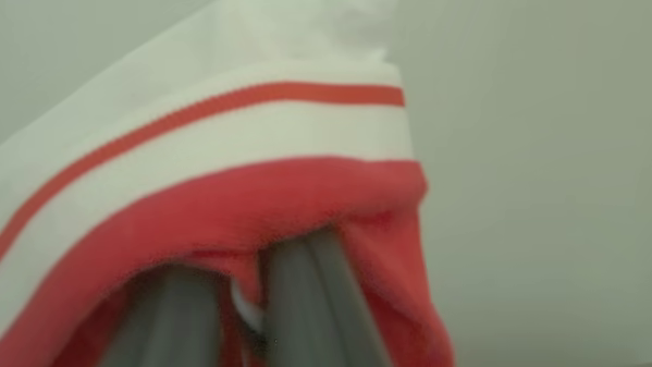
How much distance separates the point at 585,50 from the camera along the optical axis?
64.3 centimetres

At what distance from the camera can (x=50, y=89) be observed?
0.534 meters

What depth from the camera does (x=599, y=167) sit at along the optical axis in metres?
0.689

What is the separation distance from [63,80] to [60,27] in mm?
57

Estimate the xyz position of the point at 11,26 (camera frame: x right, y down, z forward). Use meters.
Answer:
(-0.325, -0.159, 0.495)

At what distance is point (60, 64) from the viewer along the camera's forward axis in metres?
0.530

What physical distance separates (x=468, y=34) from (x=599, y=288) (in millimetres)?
357

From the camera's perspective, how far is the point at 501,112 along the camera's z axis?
68.2 cm

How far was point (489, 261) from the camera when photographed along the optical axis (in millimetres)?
747

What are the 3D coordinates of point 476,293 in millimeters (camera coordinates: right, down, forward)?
(185, 137, 771)

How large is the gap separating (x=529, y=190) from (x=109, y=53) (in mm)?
511

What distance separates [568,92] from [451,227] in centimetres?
21.2

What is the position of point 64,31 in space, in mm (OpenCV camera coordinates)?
(-276, -159, 517)

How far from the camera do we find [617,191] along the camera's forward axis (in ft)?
2.314

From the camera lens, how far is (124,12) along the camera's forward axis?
53.3 cm

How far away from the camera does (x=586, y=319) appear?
0.785 m
